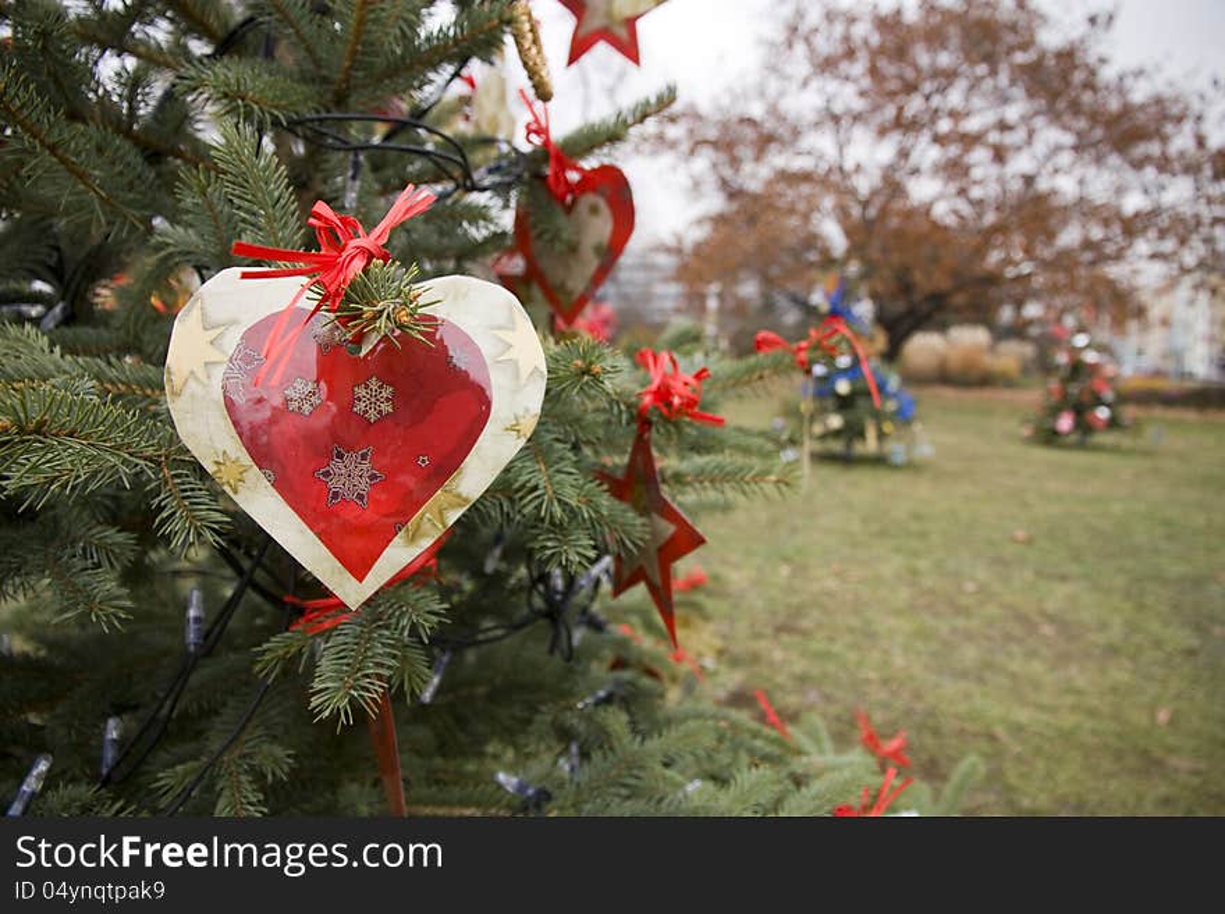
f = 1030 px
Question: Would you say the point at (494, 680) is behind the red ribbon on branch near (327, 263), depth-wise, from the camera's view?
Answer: Yes

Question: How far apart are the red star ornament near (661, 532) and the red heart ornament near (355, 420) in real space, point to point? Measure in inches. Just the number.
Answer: 7.2

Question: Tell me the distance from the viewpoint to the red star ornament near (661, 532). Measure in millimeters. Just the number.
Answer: 483

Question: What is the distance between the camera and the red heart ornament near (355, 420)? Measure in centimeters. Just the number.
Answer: 34.3

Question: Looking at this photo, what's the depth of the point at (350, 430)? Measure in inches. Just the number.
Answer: 13.5

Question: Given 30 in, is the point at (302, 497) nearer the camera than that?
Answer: Yes

